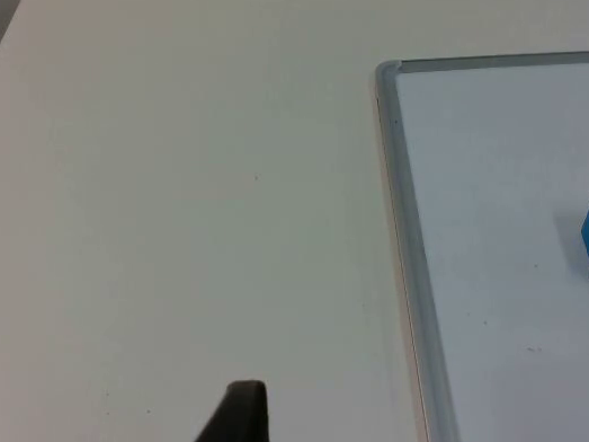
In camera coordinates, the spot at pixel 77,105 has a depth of 59.3 cm.
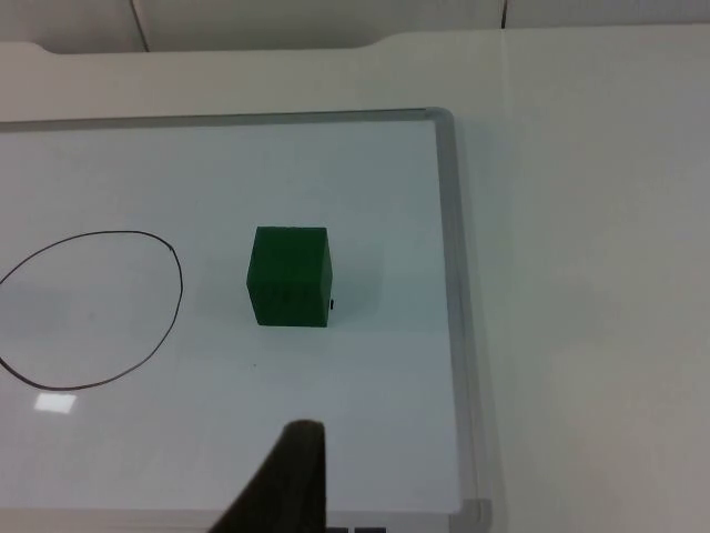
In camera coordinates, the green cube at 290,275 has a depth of 43.2 cm.
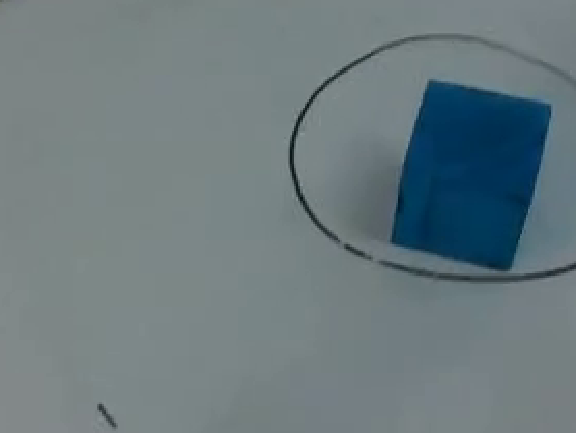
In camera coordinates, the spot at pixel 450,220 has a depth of 49.2 cm.
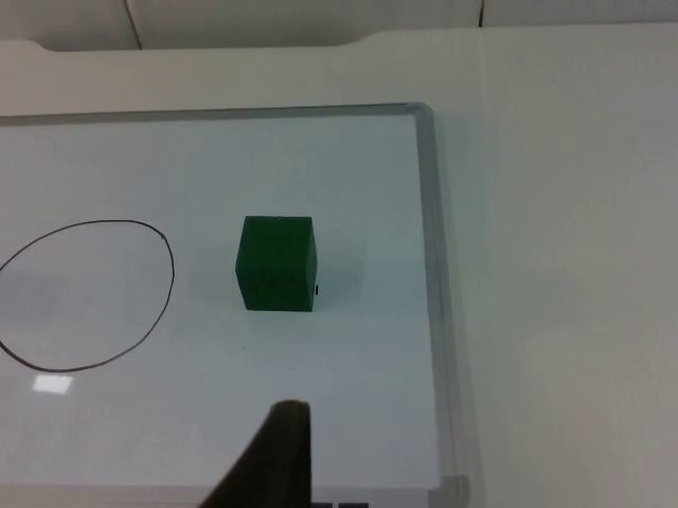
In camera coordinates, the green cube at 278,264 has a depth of 43.1 cm.
